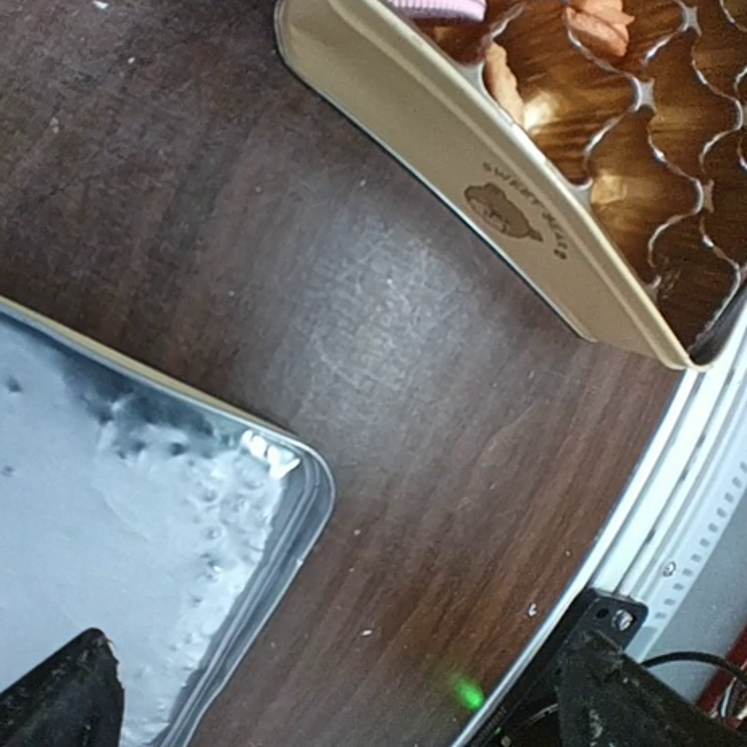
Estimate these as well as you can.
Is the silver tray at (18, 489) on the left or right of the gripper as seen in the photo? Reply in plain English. Left!
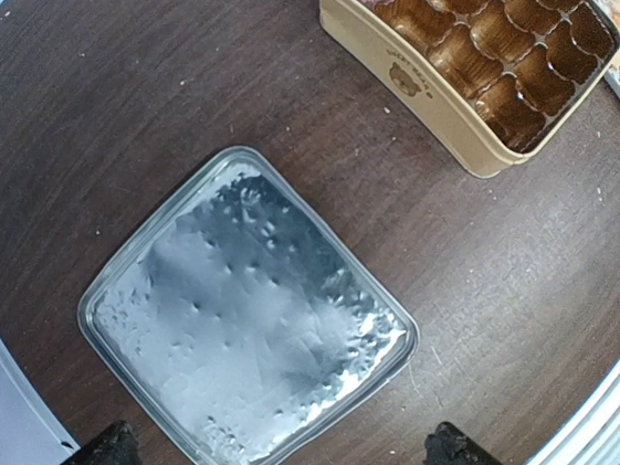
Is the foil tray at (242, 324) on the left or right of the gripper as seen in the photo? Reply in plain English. Left!
